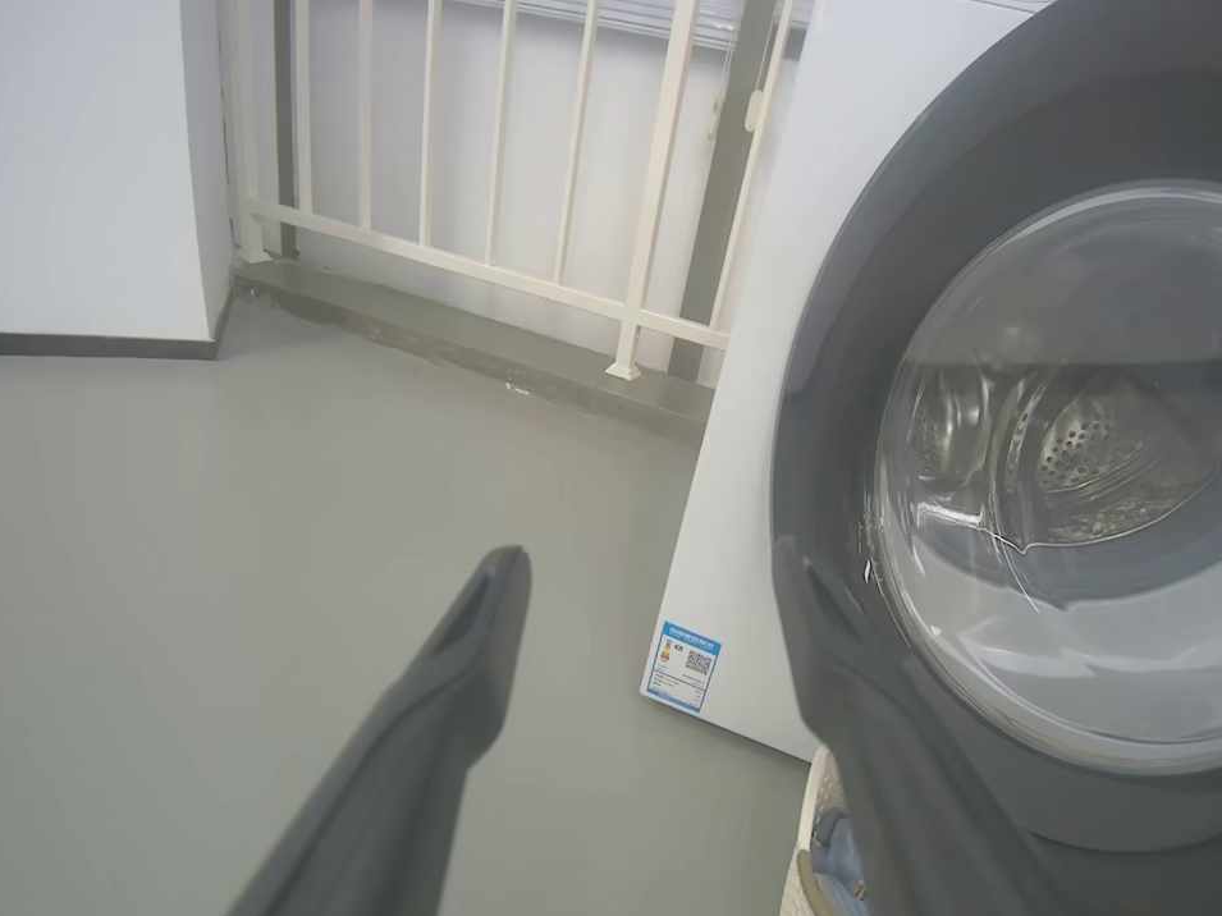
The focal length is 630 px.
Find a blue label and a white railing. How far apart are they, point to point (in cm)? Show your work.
Blue label: at (681, 665), depth ≈ 65.8 cm
White railing: at (490, 192), depth ≈ 132.4 cm
Difference in the image plane ≈ 85.1 cm
Depth difference = 132.4 - 65.8 = 66.6 cm
Total distance = sqrt(difference in the image plane^2 + depth difference^2) = sqrt(85.1^2 + 66.6^2) = 108.1 cm
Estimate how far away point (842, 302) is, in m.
0.454
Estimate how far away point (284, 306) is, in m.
1.484
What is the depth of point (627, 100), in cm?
118.9
